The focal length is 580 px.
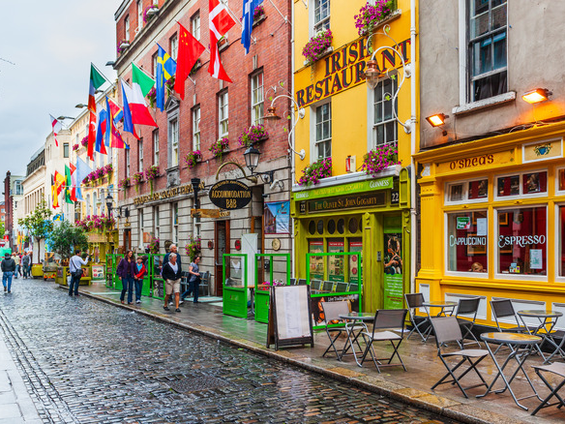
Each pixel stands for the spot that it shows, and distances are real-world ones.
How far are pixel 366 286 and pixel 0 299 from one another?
16.1 m

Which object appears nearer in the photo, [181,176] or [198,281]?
[198,281]

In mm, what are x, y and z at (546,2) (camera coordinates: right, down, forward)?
(4414, -3507, 9611)

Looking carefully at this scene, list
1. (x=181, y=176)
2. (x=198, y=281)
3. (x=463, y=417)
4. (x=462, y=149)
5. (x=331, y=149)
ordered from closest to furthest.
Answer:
(x=463, y=417) < (x=462, y=149) < (x=331, y=149) < (x=198, y=281) < (x=181, y=176)

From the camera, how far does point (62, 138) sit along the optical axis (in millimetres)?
55982

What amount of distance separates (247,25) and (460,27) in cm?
654

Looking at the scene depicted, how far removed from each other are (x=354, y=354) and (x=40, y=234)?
3804cm

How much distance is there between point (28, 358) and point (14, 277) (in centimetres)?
3496

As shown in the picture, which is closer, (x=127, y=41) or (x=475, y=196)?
(x=475, y=196)

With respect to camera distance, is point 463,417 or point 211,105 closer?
point 463,417

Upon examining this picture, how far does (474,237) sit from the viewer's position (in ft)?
37.1

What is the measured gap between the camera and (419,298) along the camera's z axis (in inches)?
440

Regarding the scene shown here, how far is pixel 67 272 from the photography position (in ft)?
101

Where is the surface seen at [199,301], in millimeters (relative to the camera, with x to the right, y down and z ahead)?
(-2803, 3035, 19764)

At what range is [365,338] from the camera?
9835 millimetres

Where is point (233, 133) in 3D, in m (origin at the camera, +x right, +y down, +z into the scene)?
(-1.71, -2.77, 20.44)

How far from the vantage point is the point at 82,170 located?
1186 inches

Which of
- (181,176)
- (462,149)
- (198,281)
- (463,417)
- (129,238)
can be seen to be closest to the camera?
(463,417)

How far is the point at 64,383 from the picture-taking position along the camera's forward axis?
843 cm

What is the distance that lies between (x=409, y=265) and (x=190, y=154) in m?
13.0

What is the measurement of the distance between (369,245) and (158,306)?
26.0 ft

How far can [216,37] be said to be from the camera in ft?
55.1

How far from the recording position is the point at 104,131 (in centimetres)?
2525
